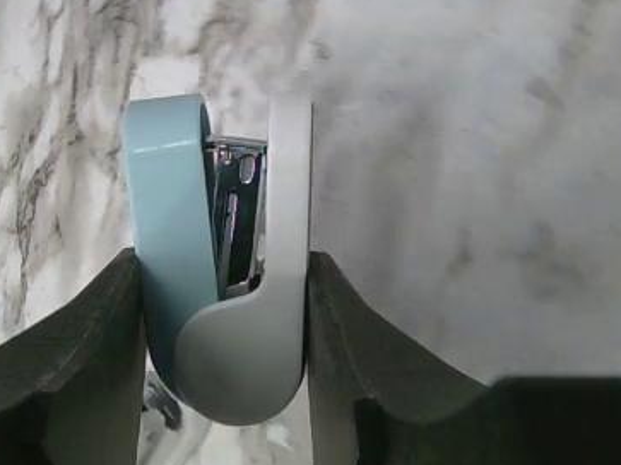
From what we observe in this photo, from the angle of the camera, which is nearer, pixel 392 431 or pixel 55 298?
pixel 392 431

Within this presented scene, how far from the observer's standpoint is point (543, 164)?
0.14 m

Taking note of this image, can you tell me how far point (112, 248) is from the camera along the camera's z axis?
8.65 inches

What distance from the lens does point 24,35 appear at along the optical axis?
23.8 centimetres

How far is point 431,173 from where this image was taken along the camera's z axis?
0.15 metres

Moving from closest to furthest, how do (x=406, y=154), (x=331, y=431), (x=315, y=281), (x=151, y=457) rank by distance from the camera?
(x=331, y=431) < (x=315, y=281) < (x=406, y=154) < (x=151, y=457)

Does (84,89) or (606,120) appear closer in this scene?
(606,120)

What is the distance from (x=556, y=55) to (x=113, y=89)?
13.7 cm

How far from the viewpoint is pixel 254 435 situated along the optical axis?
19.2cm

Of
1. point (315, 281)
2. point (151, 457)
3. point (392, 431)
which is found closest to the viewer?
point (392, 431)

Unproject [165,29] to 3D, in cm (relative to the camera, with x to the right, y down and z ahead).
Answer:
(-4.4, -6.1, 19.6)

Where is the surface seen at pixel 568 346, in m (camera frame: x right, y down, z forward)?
(0.052, 0.023, 0.141)

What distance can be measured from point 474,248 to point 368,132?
1.45 inches

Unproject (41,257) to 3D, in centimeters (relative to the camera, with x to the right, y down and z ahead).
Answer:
(-10.0, 0.9, 24.3)

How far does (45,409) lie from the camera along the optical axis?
2.70 inches

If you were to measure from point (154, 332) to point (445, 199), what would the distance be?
0.07 meters

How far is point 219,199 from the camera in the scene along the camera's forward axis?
141 mm

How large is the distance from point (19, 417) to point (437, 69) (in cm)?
11.7

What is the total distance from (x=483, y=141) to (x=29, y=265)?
0.18 m

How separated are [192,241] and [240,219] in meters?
0.01

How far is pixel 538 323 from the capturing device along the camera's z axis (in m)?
0.14

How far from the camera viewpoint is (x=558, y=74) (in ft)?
0.45

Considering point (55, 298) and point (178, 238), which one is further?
point (55, 298)
